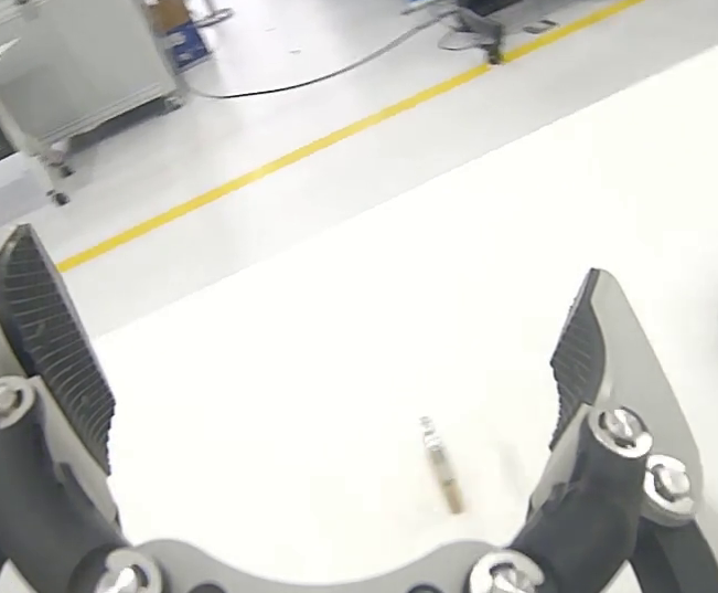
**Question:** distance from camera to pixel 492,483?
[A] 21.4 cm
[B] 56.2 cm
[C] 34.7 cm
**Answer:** [C] 34.7 cm

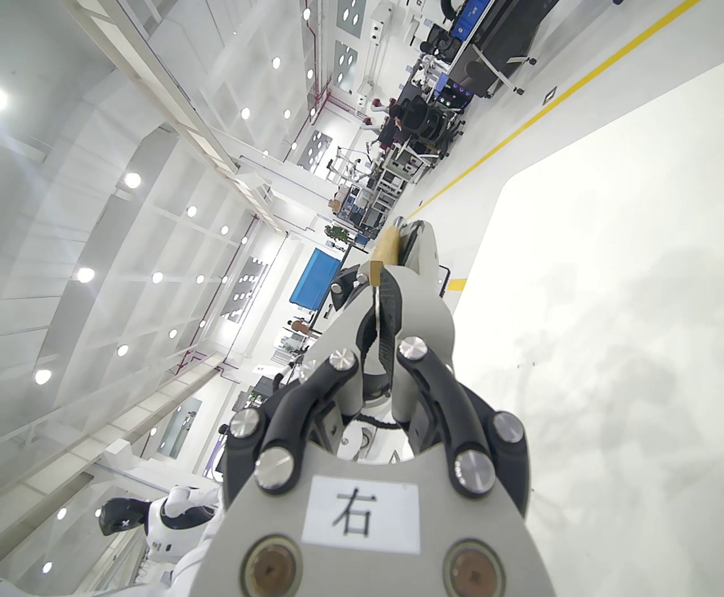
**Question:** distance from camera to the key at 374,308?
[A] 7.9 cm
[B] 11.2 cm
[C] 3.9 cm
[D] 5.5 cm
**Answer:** [B] 11.2 cm

